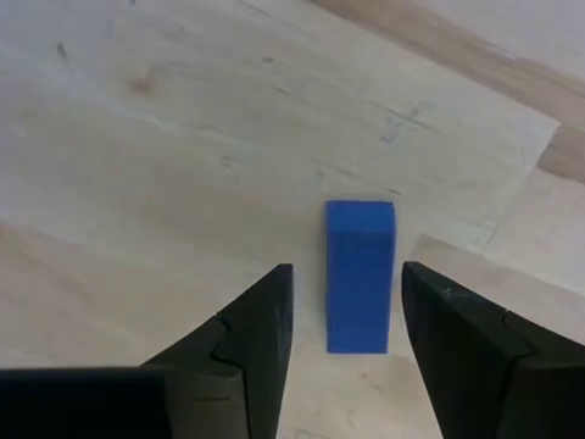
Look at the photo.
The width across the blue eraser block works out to 1.9 cm.
